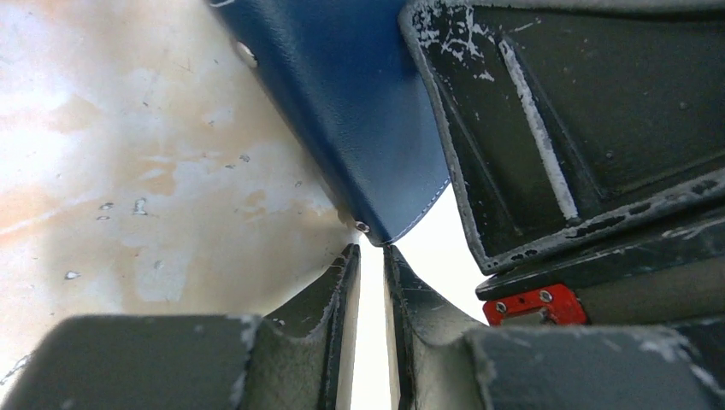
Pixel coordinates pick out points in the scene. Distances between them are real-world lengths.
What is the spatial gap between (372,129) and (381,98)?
0.01 meters

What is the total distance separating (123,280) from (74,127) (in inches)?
1.42

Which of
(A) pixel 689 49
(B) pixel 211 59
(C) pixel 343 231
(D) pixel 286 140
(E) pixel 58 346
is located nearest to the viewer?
(E) pixel 58 346

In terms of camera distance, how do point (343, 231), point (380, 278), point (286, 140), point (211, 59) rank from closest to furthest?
1. point (211, 59)
2. point (286, 140)
3. point (343, 231)
4. point (380, 278)

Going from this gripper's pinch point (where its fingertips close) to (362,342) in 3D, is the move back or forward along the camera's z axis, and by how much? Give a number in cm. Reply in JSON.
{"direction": "forward", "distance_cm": 3.4}

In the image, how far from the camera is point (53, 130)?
2.67 inches

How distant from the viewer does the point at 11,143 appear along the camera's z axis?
0.06 meters

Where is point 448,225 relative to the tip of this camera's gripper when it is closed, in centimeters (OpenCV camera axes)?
(4.8, -0.7, 7.3)

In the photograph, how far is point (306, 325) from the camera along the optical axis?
72mm

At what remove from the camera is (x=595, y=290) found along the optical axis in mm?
64

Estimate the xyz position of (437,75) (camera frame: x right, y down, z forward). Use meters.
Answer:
(0.019, -0.036, 0.101)

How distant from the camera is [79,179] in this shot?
0.240 ft

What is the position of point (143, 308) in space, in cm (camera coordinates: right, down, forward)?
(-5.6, 2.6, 9.1)

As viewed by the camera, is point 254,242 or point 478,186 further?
point 254,242

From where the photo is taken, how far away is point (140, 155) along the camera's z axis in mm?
81

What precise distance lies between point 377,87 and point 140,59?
0.214ft

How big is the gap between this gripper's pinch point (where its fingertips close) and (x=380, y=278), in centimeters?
3.2

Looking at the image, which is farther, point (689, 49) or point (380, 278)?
point (380, 278)

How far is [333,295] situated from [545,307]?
0.157 feet

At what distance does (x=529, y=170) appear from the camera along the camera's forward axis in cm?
8.4

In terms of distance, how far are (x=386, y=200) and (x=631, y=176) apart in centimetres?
8.4

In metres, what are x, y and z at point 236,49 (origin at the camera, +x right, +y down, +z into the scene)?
(-0.032, -0.038, 0.090)

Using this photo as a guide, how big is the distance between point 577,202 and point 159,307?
0.10 metres

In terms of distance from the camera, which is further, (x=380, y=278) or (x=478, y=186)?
(x=380, y=278)

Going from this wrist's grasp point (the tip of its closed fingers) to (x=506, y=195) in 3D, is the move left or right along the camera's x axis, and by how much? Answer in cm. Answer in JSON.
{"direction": "right", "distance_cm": 3.3}

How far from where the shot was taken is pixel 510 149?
88 millimetres

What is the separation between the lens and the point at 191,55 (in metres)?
0.08
